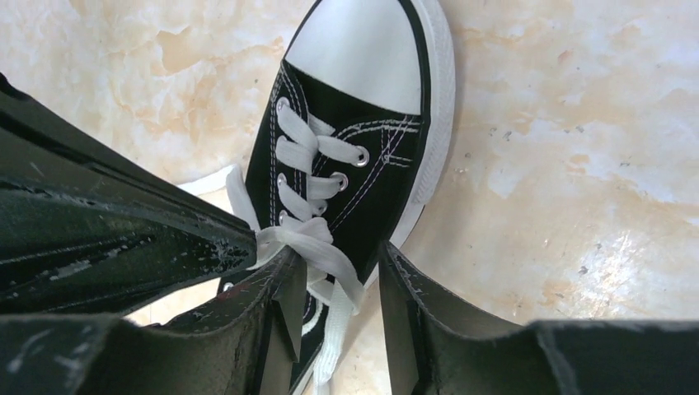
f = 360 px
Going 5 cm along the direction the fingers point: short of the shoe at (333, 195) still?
no
